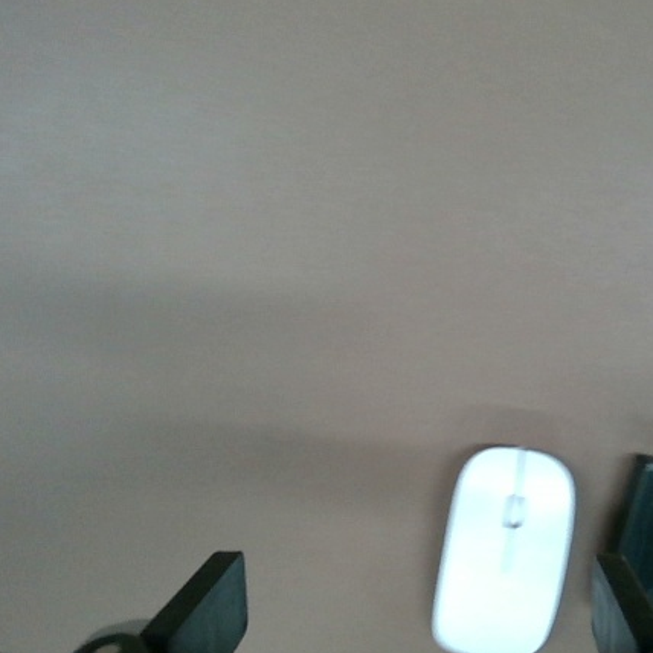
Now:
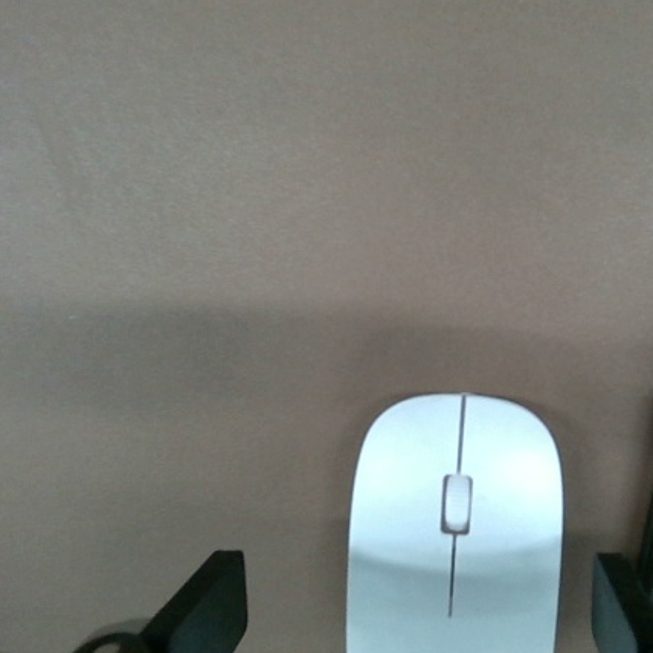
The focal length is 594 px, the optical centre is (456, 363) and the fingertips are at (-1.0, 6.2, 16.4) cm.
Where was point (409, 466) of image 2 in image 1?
[489, 487]
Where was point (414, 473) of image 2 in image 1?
[491, 491]
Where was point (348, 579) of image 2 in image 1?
[446, 548]
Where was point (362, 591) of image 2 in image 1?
[453, 555]
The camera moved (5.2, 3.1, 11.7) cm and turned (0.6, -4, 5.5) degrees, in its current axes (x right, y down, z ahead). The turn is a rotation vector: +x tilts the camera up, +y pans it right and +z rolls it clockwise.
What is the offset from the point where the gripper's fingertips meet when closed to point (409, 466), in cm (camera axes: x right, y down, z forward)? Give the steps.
Same point in image 1: (489, 487)
Lens distortion: small
Without the rotation = (489, 487) rotated by (-0.6, 4, -5.5) degrees = (543, 489)
Shift in x = 543 - 409 = 134 px
Pixels from centre = 543 - 456 = 87 px
Depth = (focal length × move right - pixels from centre × move ahead) / shift = (594 × 5.2 - 87 × 11.7) / 134 = (3088.8 - 1017.9) / 134 = 2070.9 / 134 = 15.5 cm
Right of the camera = (x - centre x) × depth / focal length = (409 - 456) × 15.5 / 594 = -1.2 cm
Down from the camera = (y - centre y) × depth / focal length = (466 - 363) × 15.5 / 594 = 2.7 cm
Offset = (right, down, depth) - fingertips = (-1.2, 2.7, 15.5) - (-1.0, 6.2, 16.4) = (-0.2, -3.5, -0.9) cm
Between the fingers? no
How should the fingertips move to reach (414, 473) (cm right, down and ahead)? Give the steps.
Same point in image 1: (491, 491)
Lens distortion: small
Without the rotation = (491, 491) rotated by (-0.6, 4, -5.5) degrees = (545, 492)
Shift in x = 545 - 414 = 131 px
Pixels from centre = 545 - 456 = 89 px
Depth = (focal length × move right - pixels from centre × move ahead) / shift = (594 × 5.2 - 89 × 11.7) / 131 = (3088.8 - 1041.3) / 131 = 2047.5 / 131 = 15.6 cm
Right of the camera = (x - centre x) × depth / focal length = (414 - 456) × 15.6 / 594 = -1.1 cm
Down from the camera = (y - centre y) × depth / focal length = (473 - 363) × 15.6 / 594 = 2.9 cm
Offset = (right, down, depth) - fingertips = (-1.1, 2.9, 15.6) - (-1.0, 6.2, 16.4) = (-0.1, -3.3, -0.8) cm
Between the fingers? no
